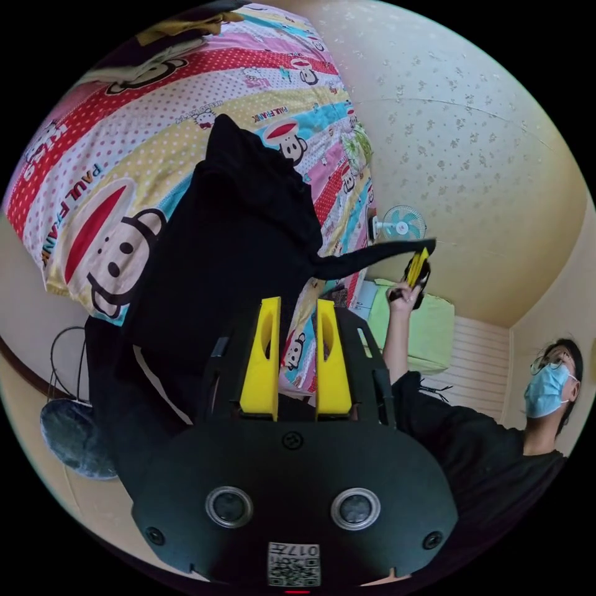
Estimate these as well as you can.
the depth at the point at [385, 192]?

About 120.8 cm from the camera.

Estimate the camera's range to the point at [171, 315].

Estimated at 26.3 cm.

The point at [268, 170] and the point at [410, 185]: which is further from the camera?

The point at [410, 185] is further.

